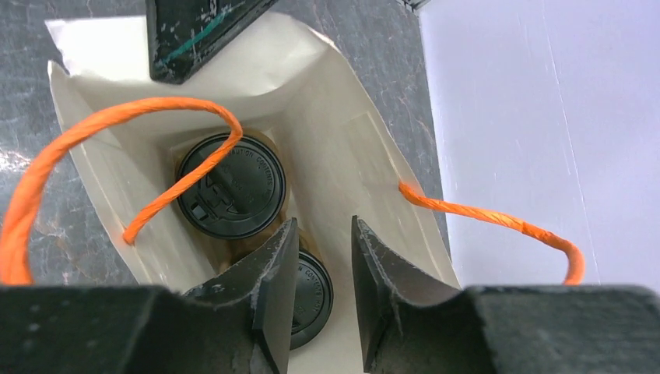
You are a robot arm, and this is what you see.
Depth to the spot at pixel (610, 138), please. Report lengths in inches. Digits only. 21.3
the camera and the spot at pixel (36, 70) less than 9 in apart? no
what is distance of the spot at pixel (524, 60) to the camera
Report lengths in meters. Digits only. 0.644
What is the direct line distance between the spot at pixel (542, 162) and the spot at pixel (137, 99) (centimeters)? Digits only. 66.2
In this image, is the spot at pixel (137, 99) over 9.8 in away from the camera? no
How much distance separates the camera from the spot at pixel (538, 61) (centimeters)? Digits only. 62.6
